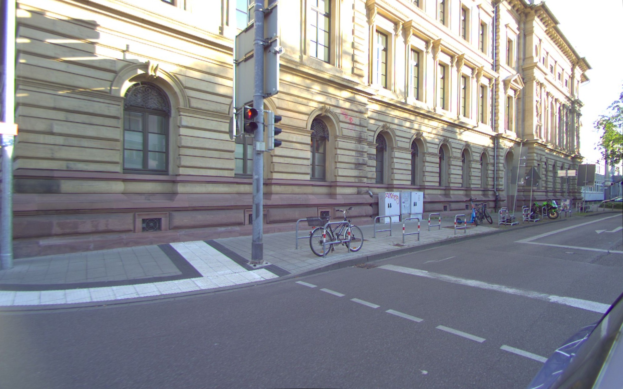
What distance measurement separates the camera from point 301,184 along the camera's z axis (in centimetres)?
1169

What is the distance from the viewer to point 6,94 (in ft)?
19.3

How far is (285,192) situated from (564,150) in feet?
115

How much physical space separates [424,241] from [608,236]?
26.0 feet

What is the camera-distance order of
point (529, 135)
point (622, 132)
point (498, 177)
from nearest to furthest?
point (498, 177) < point (529, 135) < point (622, 132)

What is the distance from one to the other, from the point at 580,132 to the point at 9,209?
50177 millimetres

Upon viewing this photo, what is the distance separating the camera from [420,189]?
54.2 ft

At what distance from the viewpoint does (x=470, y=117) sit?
2160cm

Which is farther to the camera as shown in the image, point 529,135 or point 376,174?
point 529,135

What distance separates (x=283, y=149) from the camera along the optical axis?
11163mm

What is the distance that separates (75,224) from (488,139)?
24.8 metres

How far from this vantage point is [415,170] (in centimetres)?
1834

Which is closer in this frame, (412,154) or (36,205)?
(36,205)

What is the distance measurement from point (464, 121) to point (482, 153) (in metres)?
3.79

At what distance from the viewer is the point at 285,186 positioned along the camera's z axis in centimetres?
1120

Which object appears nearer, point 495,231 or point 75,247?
point 75,247

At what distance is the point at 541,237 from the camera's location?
11.5 metres

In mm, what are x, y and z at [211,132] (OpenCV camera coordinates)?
(-2840, -1655, 9518)

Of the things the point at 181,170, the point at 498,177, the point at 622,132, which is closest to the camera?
the point at 181,170

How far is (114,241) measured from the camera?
7.71 m

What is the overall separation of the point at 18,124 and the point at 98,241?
281cm

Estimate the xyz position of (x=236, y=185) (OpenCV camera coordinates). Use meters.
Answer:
(-2.18, -0.15, 9.96)

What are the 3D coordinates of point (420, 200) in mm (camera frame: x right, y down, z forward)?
(5769, 463, 16409)
